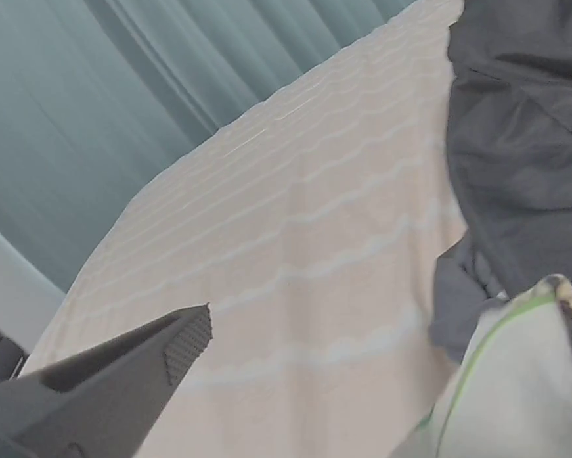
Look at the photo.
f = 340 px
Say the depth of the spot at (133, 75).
1.229 m.
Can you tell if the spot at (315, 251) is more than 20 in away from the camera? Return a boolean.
False
